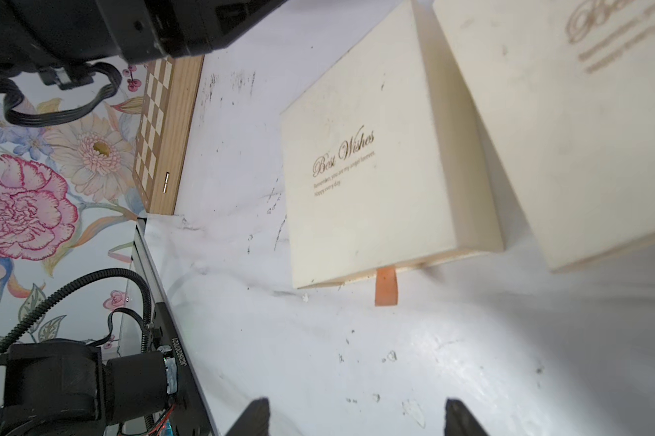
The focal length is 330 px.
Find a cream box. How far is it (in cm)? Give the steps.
Position in the image: (388, 193)
Endpoints: (352, 48), (399, 269)
Apparent size = √((399 - 352)² + (269 - 48)²) = 226 px
Actual size ≈ 8.9 cm
Distance from the camera = focal length · actual size / apparent size = 330 · 8.9 / 226 = 13.0 cm
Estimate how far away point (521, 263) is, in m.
0.123
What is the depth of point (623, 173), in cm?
7.4
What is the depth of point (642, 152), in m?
0.072
